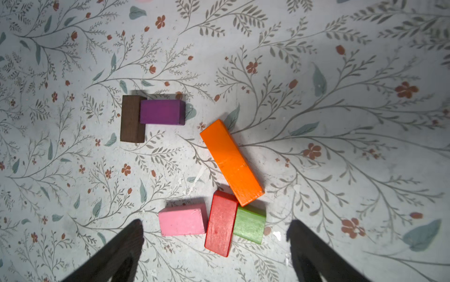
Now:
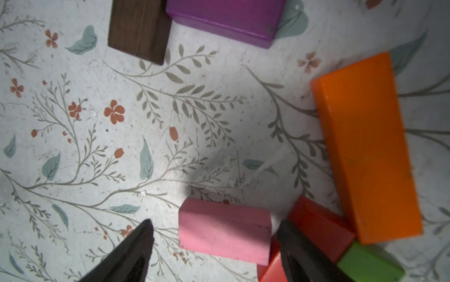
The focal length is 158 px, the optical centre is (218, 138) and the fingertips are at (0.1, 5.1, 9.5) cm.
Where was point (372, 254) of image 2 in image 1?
[247, 210]
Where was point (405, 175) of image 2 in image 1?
[244, 165]
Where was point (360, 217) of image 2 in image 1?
[235, 192]
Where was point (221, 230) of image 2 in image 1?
[179, 219]
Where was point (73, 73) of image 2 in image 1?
[107, 155]
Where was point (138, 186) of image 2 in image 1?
[141, 207]
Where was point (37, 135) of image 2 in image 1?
[90, 192]
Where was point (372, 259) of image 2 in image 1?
[248, 213]
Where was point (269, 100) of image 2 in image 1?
[190, 146]
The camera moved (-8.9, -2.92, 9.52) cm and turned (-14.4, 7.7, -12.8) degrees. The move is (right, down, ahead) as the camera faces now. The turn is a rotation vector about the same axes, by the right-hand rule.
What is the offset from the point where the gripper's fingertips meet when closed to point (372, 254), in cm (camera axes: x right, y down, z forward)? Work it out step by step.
In image 1: (247, 210)
Lens distortion: small
With the camera's turn undone = (247, 210) rotated by (14.4, -7.7, 12.8) degrees = (213, 168)
Disparity in x = 213 - 372 = -159 px
Pixels from centre = 213 - 218 = -5 px
Depth = (focal length * move right - pixels from centre * move ahead) / disparity = (158 * (-8.9) - (-5) * 9.52) / (-159) = (-1406.2 - (-47.6)) / (-159) = -1358.6 / (-159) = 8.5 cm
Right of the camera: about 8.4 cm
Down from the camera: about 5.9 cm
From the fingertips = (right, down, depth) - fingertips = (8.4, 5.9, 8.5) - (0.1, 5.1, 9.5) = (8.3, 0.8, -1.0) cm
Would the fingertips close on that exact spot? no
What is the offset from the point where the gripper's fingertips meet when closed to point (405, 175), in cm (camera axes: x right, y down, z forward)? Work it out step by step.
In image 1: (244, 165)
Lens distortion: small
With the camera's turn undone = (244, 165) rotated by (14.4, -7.7, 12.8) degrees = (220, 128)
Disparity in x = 220 - 405 = -185 px
Pixels from centre = 220 - 218 = 2 px
Depth = (focal length * move right - pixels from centre * move ahead) / disparity = (158 * (-8.9) - 2 * 9.52) / (-185) = (-1406.2 - 19.04) / (-185) = -1425.24 / (-185) = 7.7 cm
Right of the camera = (x - centre x) * depth / focal length = (405 - 218) * 7.7 / 158 = 9.1 cm
Down from the camera = (y - centre y) * depth / focal length = (175 - 138) * 7.7 / 158 = 1.8 cm
From the fingertips = (right, down, depth) - fingertips = (9.1, 1.8, 7.7) - (0.1, 5.1, 9.5) = (9.0, -3.3, -1.8) cm
Would the fingertips close on that exact spot? no
